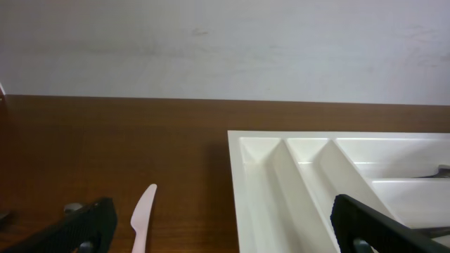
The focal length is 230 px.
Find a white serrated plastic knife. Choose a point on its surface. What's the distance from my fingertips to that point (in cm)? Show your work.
Where the fingertips would meet: at (223, 207), depth ~ 9.5 cm
White serrated plastic knife: at (141, 214), depth ~ 28.9 cm
Ahead = object depth - fingertip depth = 28.9 - 9.5 = 19.4 cm
Right of the fingertips ~ -10.6 cm
Down from the fingertips ~ 7.8 cm
Straight-line distance = sqrt(ahead**2 + right**2 + down**2) = sqrt(19.4**2 + (-10.6)**2 + 7.8**2) = 23.4 cm
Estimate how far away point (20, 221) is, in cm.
27.6
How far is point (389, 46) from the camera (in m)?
0.575
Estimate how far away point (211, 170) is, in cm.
37.1
